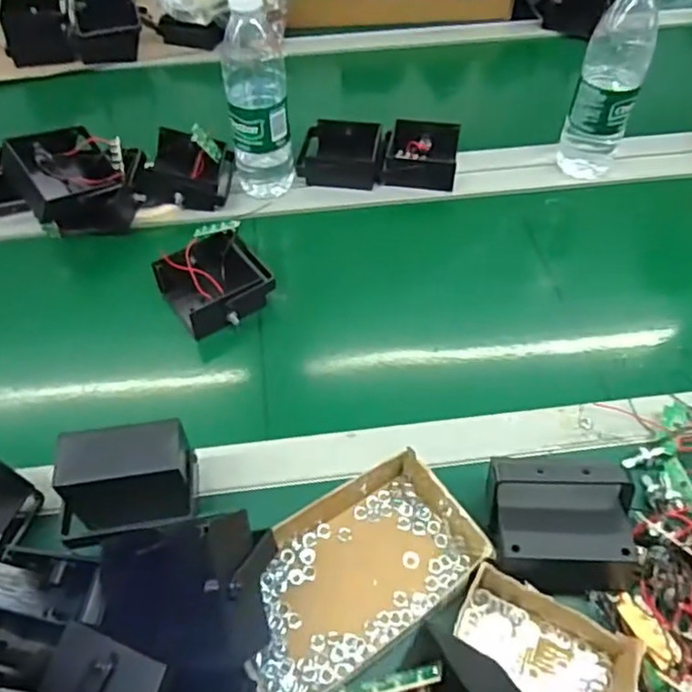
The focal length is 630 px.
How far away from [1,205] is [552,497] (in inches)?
25.17

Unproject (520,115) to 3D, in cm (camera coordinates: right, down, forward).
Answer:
(30.4, -40.3, 109.0)

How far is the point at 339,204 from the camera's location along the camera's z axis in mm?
709

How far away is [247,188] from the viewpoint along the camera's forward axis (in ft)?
2.414

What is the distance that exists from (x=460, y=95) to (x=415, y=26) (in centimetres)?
14.2

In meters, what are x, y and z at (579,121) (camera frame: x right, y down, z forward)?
(0.259, -0.249, 0.696)

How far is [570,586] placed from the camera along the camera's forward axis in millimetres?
453

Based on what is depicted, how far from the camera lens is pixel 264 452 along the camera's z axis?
51.5 cm

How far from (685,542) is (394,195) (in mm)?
455

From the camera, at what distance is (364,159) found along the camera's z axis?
719 mm

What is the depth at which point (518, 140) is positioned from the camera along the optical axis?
111.9cm

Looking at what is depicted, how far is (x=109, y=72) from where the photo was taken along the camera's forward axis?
93.6cm

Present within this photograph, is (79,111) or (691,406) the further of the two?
(79,111)

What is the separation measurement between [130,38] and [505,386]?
739mm

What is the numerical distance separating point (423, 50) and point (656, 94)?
0.571 meters

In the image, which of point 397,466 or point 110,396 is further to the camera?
point 110,396

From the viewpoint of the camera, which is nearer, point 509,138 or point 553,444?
point 553,444

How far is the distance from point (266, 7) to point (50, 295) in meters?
0.522

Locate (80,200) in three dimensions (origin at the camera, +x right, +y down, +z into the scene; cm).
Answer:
(-27.7, -15.2, 64.4)

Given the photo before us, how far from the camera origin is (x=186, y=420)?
920mm

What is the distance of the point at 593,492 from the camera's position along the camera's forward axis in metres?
0.469

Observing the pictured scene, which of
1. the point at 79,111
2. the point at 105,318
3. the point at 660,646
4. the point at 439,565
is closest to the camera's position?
the point at 660,646

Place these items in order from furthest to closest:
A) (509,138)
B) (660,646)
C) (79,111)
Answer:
1. (509,138)
2. (79,111)
3. (660,646)
